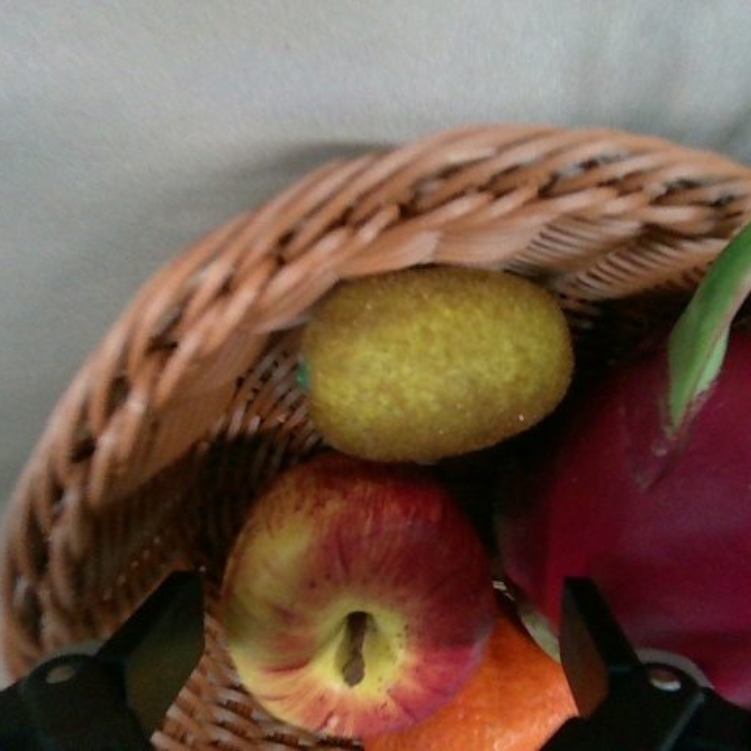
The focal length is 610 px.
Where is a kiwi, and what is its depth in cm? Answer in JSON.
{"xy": [438, 359], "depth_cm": 12.8}
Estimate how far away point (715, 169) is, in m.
0.126
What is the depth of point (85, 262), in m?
0.166
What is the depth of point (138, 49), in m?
0.149
